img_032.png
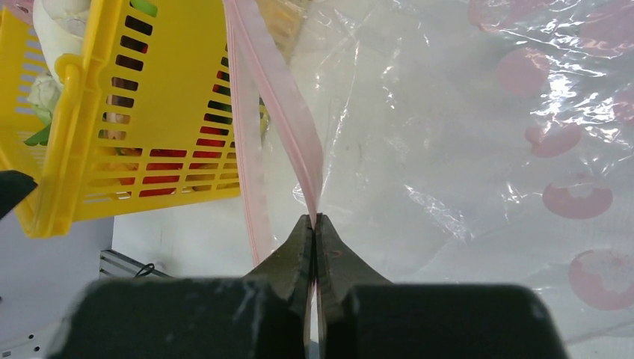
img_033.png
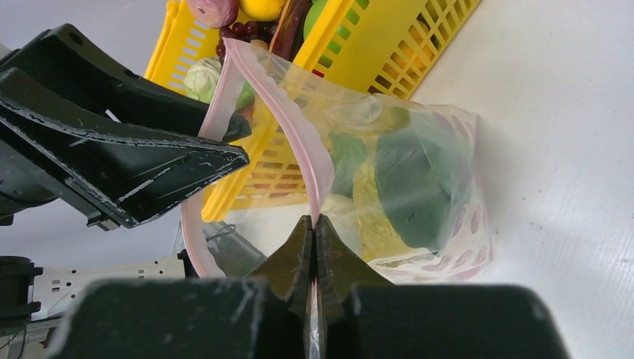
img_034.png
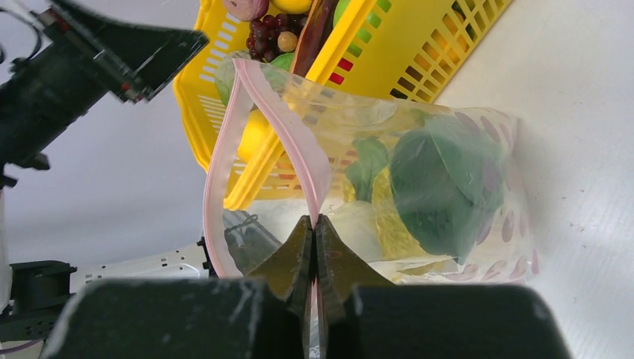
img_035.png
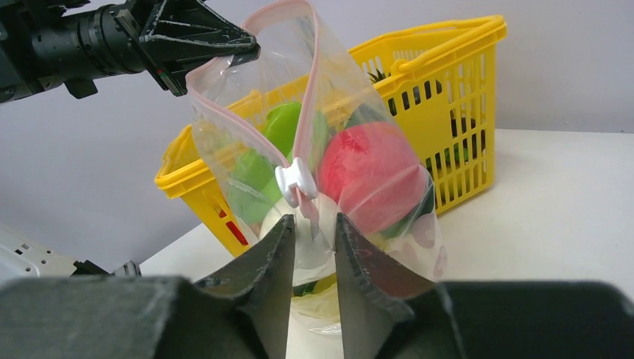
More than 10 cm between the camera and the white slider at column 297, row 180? yes
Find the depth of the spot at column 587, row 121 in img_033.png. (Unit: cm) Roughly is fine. That's 33 cm.
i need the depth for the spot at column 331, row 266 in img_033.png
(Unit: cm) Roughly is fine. Estimated at 9 cm.
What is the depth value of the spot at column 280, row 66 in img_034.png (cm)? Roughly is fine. 45 cm from the camera.
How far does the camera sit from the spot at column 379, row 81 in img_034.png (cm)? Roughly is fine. Depth: 35 cm.
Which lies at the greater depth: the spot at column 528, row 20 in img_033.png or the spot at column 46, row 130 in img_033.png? the spot at column 528, row 20 in img_033.png
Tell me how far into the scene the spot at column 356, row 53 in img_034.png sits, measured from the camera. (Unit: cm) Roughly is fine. I'd estimate 31 cm.
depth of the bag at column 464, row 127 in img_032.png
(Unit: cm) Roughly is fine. About 30 cm from the camera.
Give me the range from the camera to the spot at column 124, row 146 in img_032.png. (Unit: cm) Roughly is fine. Somewhere near 29 cm.
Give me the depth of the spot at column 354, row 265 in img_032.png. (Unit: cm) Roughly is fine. Roughly 9 cm.
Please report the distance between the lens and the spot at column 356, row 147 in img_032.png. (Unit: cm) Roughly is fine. Roughly 36 cm.
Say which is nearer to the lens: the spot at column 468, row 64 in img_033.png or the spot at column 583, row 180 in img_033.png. The spot at column 583, row 180 in img_033.png is closer to the camera.
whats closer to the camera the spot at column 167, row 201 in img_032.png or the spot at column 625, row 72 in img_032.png Closer: the spot at column 625, row 72 in img_032.png
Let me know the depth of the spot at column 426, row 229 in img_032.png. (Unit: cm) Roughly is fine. It's roughly 31 cm from the lens.
